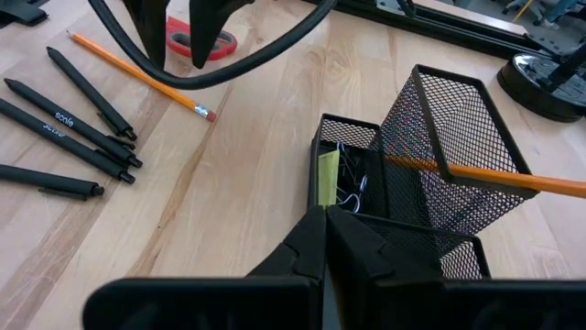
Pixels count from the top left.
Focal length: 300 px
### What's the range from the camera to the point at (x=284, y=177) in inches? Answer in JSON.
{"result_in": 9.8}

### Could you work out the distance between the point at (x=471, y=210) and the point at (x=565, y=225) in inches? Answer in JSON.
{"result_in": 8.0}

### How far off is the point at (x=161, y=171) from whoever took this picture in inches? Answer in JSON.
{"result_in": 8.9}

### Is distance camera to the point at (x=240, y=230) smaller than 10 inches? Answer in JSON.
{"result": true}

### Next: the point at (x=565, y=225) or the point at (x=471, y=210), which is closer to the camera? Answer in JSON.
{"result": "point at (x=471, y=210)"}

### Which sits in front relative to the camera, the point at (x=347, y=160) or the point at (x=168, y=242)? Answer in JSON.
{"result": "point at (x=168, y=242)"}

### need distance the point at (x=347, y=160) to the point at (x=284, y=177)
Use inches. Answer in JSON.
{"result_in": 2.3}

